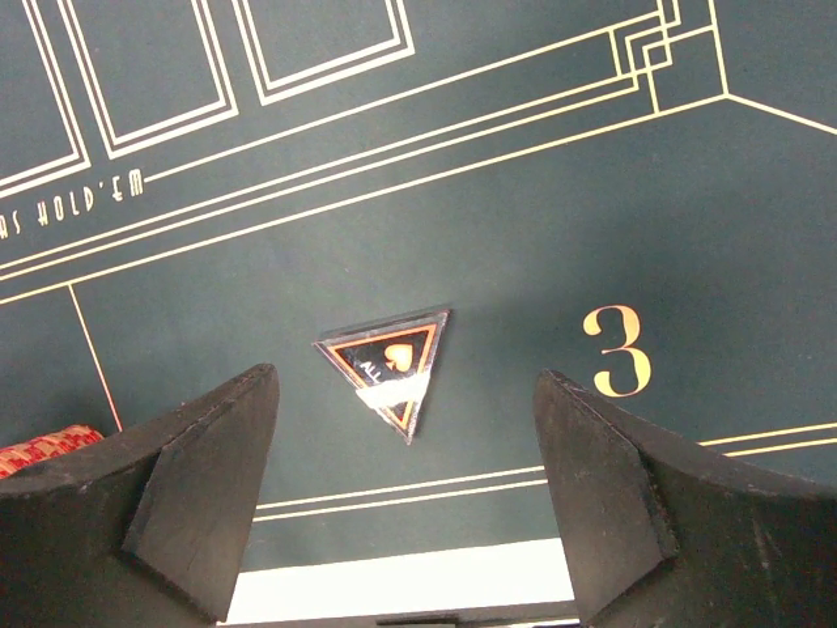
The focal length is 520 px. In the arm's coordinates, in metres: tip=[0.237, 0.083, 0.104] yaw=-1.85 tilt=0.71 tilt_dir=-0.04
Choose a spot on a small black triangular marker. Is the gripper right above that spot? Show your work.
Small black triangular marker: pixel (389, 366)
Spot straight below the gripper: (452, 312)
Error right in the picture ≈ -0.030 m
Error up in the picture ≈ -0.028 m
Picture right, in the arm's axes = (cos(yaw), sin(yaw)) = (cos(-1.85), sin(-1.85)) = (-0.276, -0.961)
Picture up, in the arm's axes = (-sin(yaw), cos(yaw)) = (0.961, -0.276)
Move = error right × picture right + error up × picture up = -0.030 × (-0.276, -0.961) + (-0.028) × (0.961, -0.276) = (-0.019, 0.037) m
Target = tip + move = (0.237, 0.083) + (-0.019, 0.037) = (0.218, 0.120) m
Length of the move = √((-0.019)² + 0.037²) = 0.042 m
Lined up (within 0.02 m)? 0.042 ≥ 0.02, so no
